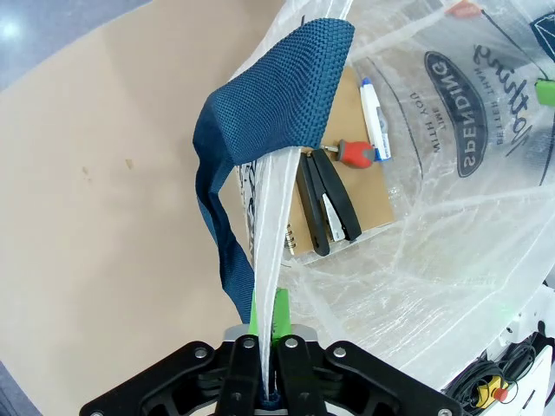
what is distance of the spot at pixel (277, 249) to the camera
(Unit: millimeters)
~107 millimeters

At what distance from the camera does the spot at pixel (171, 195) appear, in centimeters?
~37.3 centimeters

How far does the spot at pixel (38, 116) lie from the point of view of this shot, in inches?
~12.3 inches

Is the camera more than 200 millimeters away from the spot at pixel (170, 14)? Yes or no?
yes

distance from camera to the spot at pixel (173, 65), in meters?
~0.352 meters

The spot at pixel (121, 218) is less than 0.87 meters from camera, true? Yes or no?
yes

